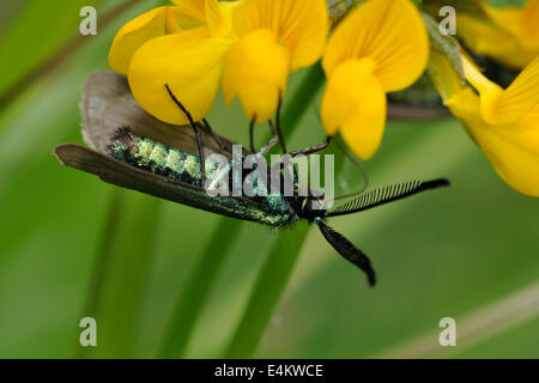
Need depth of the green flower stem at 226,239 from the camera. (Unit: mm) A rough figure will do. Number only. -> 71
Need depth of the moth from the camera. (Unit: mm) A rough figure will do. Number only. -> 68
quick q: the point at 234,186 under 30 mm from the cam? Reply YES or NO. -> NO
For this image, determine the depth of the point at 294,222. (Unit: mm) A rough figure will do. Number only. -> 70
